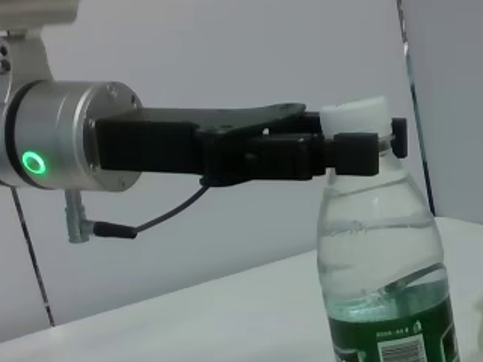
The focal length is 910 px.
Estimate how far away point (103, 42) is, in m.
0.828
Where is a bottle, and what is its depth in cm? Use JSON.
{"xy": [382, 275], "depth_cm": 40.1}
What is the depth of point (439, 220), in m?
0.944
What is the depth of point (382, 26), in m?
0.920
